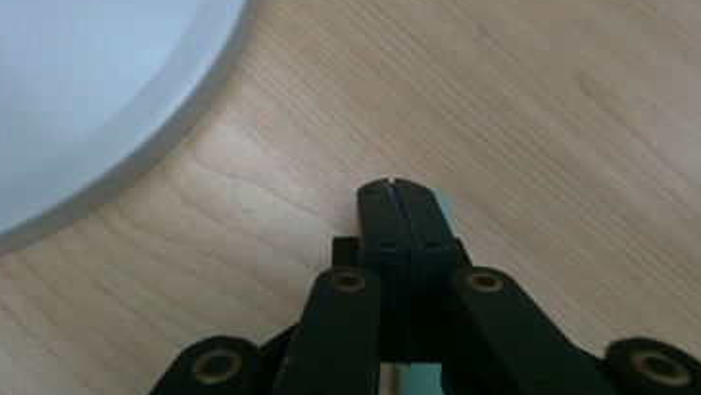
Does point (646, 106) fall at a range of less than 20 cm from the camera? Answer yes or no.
yes
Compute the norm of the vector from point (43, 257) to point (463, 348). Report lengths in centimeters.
Just about 10.9 cm.
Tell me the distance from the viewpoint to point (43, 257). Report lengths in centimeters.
I'd say 11.1 cm.
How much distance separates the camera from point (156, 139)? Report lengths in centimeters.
Looks like 11.4 cm.
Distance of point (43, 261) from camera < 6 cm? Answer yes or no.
no
